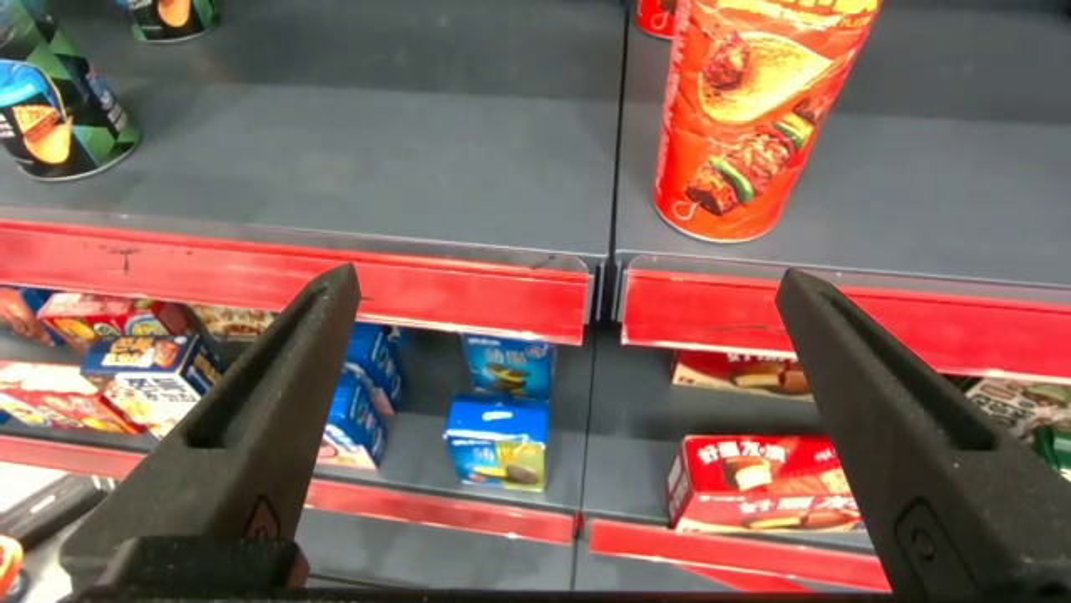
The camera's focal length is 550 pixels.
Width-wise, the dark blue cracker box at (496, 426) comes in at 9.1 cm.
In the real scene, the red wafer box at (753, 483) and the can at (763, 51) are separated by 40.2 cm, point to point.
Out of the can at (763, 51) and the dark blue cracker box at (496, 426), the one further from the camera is the dark blue cracker box.
